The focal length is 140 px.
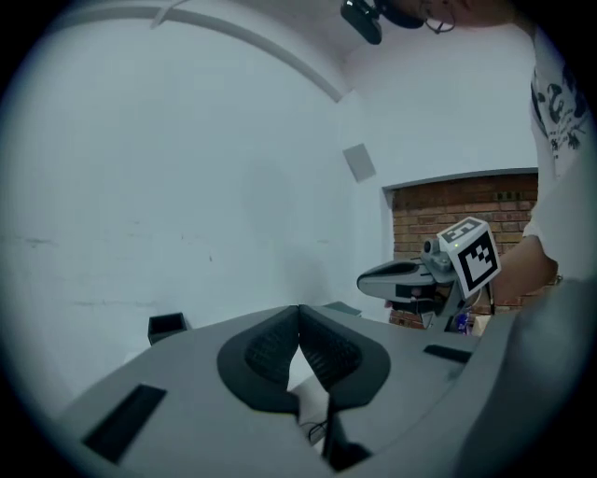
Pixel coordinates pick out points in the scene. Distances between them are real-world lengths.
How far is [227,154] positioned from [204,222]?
9.03 inches

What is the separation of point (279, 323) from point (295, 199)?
52.5 cm

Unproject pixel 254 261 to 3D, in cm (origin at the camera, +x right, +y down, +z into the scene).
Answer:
(-14.9, 8.0, 45.1)

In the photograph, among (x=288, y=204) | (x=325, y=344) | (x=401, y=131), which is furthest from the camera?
(x=401, y=131)

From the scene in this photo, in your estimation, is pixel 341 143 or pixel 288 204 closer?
pixel 288 204

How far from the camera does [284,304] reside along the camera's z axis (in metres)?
0.525

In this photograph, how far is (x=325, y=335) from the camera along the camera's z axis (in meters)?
0.076

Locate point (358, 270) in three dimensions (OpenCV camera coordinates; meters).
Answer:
(0.403, 0.221, 0.903)

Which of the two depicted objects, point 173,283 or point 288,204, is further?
point 288,204

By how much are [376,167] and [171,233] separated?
3.658 feet

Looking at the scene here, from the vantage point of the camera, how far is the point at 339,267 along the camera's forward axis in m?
0.754

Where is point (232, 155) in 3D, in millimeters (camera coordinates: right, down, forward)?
(-217, -269, 397)

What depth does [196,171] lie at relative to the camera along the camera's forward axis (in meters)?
0.330

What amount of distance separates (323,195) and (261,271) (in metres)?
0.459

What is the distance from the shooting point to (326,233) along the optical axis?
688 mm

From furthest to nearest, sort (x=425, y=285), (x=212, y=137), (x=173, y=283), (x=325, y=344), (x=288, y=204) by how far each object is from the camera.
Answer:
(x=288, y=204) > (x=212, y=137) > (x=173, y=283) > (x=425, y=285) > (x=325, y=344)

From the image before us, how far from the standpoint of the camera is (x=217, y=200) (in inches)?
14.80

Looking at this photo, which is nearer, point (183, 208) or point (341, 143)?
point (183, 208)

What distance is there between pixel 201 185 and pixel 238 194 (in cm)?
11.6

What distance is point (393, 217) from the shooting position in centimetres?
91.3

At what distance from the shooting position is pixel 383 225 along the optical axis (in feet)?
2.720

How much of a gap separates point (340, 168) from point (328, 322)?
2.884 feet

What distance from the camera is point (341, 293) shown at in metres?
0.775
